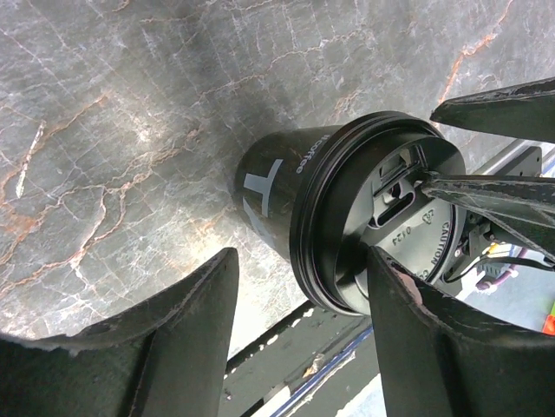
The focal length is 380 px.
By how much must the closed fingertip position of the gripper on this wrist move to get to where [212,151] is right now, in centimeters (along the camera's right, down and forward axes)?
(-4.5, -5.0, 6.2)

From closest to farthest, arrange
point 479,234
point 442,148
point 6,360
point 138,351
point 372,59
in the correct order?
point 6,360 → point 138,351 → point 442,148 → point 372,59 → point 479,234

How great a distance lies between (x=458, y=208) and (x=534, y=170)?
337 mm

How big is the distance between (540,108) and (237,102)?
0.146 metres

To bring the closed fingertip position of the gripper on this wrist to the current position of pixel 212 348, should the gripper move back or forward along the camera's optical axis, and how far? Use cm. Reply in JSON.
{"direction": "back", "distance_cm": 4.2}

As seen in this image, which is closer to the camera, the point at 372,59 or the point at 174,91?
the point at 174,91

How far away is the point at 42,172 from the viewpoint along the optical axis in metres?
0.172

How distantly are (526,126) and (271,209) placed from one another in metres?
0.110

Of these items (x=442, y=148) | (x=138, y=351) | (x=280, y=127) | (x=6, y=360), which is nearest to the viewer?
(x=6, y=360)

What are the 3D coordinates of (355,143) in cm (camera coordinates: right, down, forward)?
(3.0, -2.4, 13.9)

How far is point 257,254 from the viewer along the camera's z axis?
0.243 metres

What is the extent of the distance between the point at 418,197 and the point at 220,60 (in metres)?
0.126

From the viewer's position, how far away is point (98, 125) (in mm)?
179

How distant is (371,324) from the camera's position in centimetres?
32.2

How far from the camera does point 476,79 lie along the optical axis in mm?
329

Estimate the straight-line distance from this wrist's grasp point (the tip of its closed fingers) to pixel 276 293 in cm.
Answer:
11.6

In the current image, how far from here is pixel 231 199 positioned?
8.82 inches

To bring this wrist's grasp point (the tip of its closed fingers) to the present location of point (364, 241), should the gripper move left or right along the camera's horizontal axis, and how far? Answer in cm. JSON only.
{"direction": "right", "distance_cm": 2.3}

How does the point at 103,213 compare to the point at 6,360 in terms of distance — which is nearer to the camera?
the point at 6,360

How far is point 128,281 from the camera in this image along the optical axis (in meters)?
0.202

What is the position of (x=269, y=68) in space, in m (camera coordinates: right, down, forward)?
(-0.004, -0.081, 0.218)

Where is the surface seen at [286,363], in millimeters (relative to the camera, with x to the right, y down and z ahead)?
(7, 115, 278)

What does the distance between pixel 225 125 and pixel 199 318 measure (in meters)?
0.138

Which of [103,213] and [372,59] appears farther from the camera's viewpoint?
[372,59]

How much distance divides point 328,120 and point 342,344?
182 millimetres

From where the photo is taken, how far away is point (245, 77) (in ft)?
0.694

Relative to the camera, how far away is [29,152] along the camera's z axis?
0.550 feet
